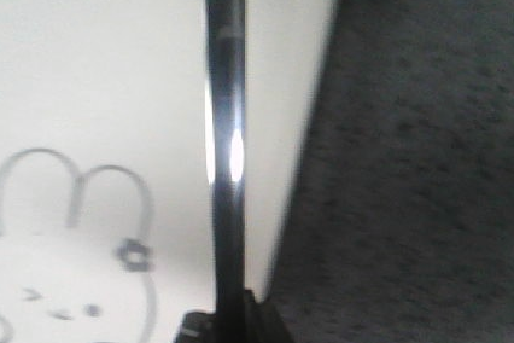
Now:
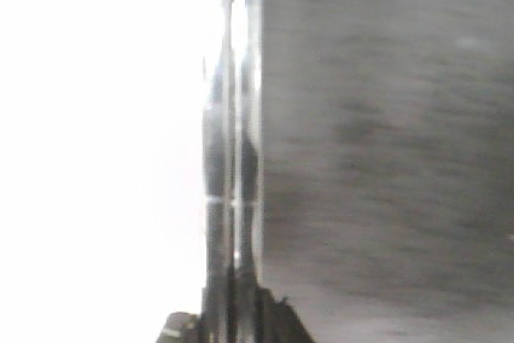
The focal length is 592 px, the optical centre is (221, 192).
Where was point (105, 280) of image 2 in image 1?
[160, 242]
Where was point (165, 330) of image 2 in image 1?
on the gripper
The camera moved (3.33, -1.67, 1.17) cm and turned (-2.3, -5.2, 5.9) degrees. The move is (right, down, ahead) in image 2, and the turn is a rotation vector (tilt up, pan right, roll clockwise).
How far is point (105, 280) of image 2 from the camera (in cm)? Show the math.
Same point in image 1: (160, 242)
Lens distortion: small
Corrected for the turn = (160, 242) rotated by (2.3, 5.2, -5.9) degrees = (218, 221)
Shift in x = 218 − 105 = 113 px
Pixels from centre = 218 − 221 = -3 px
Depth = (focal length × move right − pixels from centre × move ahead) ÷ shift = (592 × 3.33 − (-3) × 1.17) ÷ 113 = (1971.36 − (-3.51)) ÷ 113 = 1974.87 ÷ 113 = 17.5 cm
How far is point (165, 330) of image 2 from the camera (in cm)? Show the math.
Same point in image 1: it moves with the camera, so can't triangulate
Depth by eye ≈ 10.5 cm
